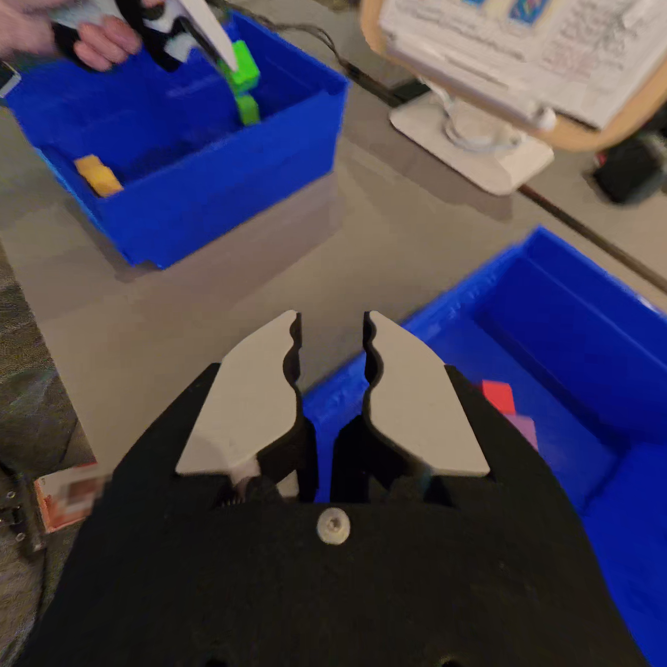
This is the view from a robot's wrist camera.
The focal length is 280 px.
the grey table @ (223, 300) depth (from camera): 11.8 inches.
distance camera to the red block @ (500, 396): 9.6 inches.
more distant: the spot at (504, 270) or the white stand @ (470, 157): The white stand @ (470, 157).
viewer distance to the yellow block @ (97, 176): 12.8 inches.
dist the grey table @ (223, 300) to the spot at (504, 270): 11.0 inches.
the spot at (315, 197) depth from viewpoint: 14.7 inches.
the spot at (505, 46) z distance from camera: 11.4 inches.
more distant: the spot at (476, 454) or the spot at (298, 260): The spot at (298, 260).
